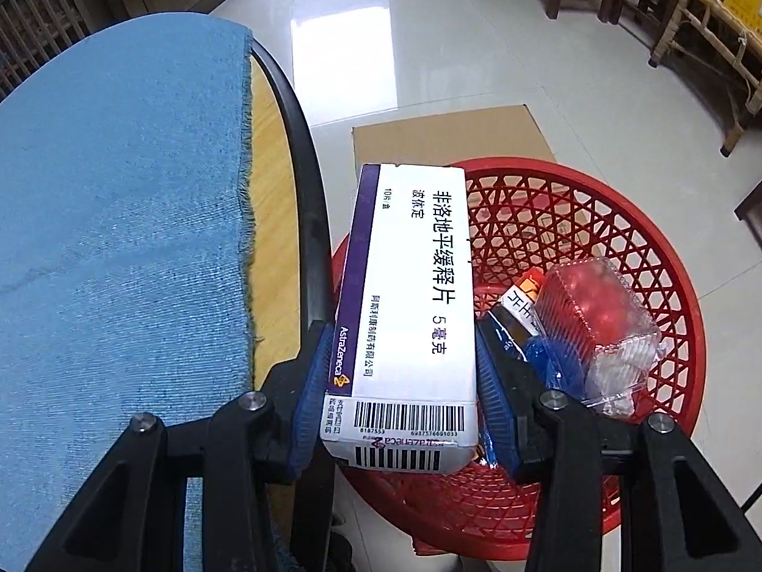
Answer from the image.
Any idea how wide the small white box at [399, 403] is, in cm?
4
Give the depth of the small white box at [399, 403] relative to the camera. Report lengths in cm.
10
